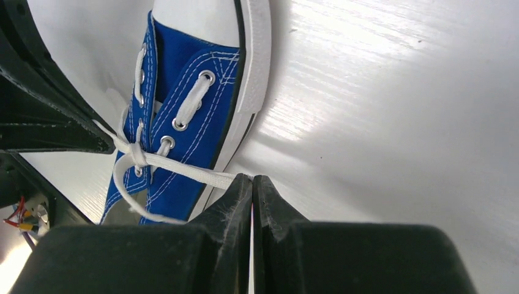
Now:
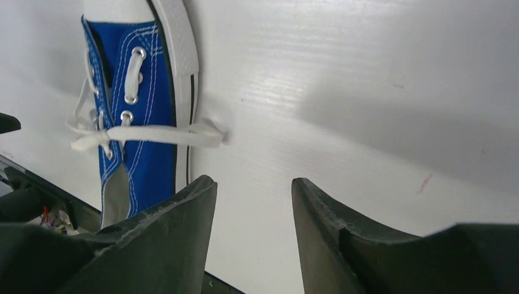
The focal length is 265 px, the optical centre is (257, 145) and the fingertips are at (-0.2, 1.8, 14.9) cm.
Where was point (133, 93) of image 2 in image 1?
[185, 119]
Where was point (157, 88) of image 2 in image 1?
[213, 120]
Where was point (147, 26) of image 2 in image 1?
[229, 52]
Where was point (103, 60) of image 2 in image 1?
[160, 71]
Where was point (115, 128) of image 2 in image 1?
[153, 154]
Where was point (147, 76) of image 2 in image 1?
[207, 104]
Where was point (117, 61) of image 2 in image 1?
[177, 79]
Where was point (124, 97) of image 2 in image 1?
[172, 121]
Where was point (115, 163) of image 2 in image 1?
[142, 185]
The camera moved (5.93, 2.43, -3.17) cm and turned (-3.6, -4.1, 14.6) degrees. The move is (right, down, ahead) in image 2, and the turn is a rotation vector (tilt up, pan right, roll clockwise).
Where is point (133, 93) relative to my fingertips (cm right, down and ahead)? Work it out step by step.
In image 1: (185, 119)
Lens distortion: small
With the camera's turn undone = (185, 119) rotated by (3.6, 4.1, -14.6) degrees = (198, 119)
Disparity in x = 198 − 133 = 65 px
Pixels from centre = 198 − 257 = -59 px
Depth = (focal length × move right − pixels from centre × move ahead) / disparity = (265 × 5.93 − (-59) × (-3.17)) / 65 = (1571.45 − 187.03) / 65 = 1384.42 / 65 = 21.3 cm
Right of the camera = (x − centre x) × depth / focal length = (133 − 257) × 21.3 / 265 = -10.0 cm
Down from the camera = (y − centre y) × depth / focal length = (93 − 145) × 21.3 / 265 = -4.2 cm
Offset = (right, down, depth) − fingertips = (-10.0, -4.2, 21.3) − (-0.2, 1.8, 14.9) = (-9.8, -6.0, 6.4) cm
Between the fingers? no
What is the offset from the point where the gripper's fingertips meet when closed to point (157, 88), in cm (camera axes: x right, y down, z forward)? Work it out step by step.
In image 1: (213, 120)
Lens distortion: small
With the camera's turn undone = (213, 120) rotated by (3.6, 4.1, -14.6) degrees = (225, 113)
Disparity in x = 225 − 157 = 68 px
Pixels from centre = 225 − 257 = -32 px
Depth = (focal length × move right − pixels from centre × move ahead) / disparity = (265 × 5.93 − (-32) × (-3.17)) / 68 = (1571.45 − 101.44) / 68 = 1470.01 / 68 = 21.6 cm
Right of the camera = (x − centre x) × depth / focal length = (157 − 257) × 21.6 / 265 = -8.2 cm
Down from the camera = (y − centre y) × depth / focal length = (88 − 145) × 21.6 / 265 = -4.6 cm
Offset = (right, down, depth) − fingertips = (-8.2, -4.6, 21.6) − (-0.2, 1.8, 14.9) = (-8.0, -6.4, 6.7) cm
Between the fingers? no
